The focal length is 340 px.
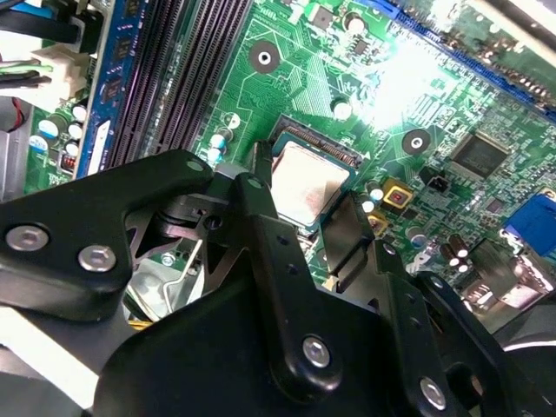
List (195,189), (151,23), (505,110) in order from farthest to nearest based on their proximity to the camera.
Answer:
1. (505,110)
2. (151,23)
3. (195,189)

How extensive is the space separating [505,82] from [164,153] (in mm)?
124

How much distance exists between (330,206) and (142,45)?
0.100 meters

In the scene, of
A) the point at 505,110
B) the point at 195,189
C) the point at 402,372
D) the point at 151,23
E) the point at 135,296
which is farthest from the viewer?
the point at 135,296

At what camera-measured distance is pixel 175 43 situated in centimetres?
13.0

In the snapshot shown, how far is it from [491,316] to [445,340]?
4.27 inches

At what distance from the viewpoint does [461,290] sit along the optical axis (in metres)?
0.196

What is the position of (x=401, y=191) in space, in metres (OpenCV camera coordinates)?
(0.058, -0.007, 0.159)

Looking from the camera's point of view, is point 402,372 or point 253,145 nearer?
point 402,372

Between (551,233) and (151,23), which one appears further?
(551,233)

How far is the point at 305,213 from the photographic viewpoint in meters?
0.156

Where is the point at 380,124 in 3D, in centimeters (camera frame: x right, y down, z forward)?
(4.4, -3.5, 14.8)

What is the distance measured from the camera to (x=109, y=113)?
13.2 centimetres

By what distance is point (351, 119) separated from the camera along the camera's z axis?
0.148 meters

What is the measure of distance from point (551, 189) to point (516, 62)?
0.109m

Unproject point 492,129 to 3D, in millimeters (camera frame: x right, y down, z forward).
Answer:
(93, -34, 148)

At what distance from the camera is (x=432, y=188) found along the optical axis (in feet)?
0.500

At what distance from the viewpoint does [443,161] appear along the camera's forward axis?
0.156 meters

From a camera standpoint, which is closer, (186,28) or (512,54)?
(512,54)

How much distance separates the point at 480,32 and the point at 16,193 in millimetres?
208

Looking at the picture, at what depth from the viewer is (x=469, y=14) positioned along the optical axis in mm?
69

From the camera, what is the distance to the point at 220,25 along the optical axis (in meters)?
0.127
